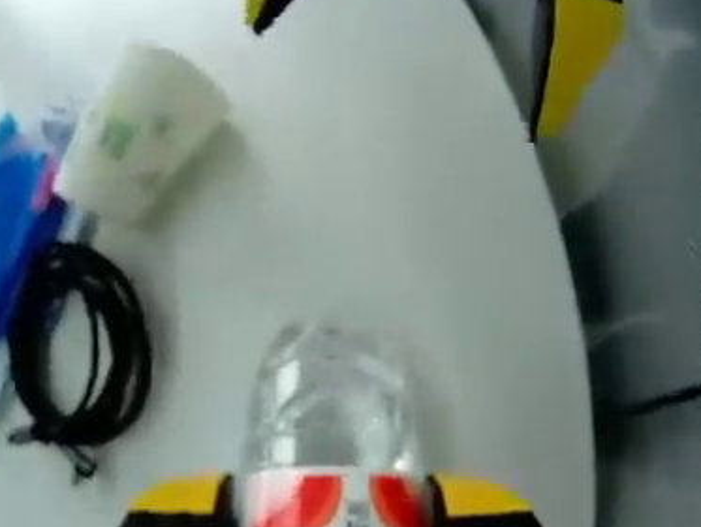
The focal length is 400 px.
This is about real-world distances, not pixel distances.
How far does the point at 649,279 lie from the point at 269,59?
0.815ft

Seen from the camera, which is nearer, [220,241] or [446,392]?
[446,392]

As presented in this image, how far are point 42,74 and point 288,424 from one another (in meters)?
0.394

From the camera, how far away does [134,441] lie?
0.165m

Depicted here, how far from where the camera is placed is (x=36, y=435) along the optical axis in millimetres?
148

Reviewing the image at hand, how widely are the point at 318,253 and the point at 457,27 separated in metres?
0.183

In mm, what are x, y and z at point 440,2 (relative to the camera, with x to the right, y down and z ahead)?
(67, -188, 238)

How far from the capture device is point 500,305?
0.174m

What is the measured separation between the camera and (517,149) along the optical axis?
198mm

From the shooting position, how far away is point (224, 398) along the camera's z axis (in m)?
0.170

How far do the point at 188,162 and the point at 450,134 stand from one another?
0.474 ft

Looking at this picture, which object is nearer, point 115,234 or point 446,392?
point 446,392

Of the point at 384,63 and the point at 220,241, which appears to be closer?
the point at 220,241

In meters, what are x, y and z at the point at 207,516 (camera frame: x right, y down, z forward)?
(-0.033, 0.058, 0.074)

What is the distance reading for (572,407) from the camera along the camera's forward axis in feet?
0.515

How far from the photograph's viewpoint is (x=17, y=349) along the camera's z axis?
0.546 feet

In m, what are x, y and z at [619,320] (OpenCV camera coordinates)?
(0.135, 0.024, 0.166)

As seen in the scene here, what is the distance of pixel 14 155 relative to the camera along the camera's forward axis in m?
0.182

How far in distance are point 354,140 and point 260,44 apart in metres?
0.107

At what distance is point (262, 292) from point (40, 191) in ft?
0.521

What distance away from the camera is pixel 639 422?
0.140 metres
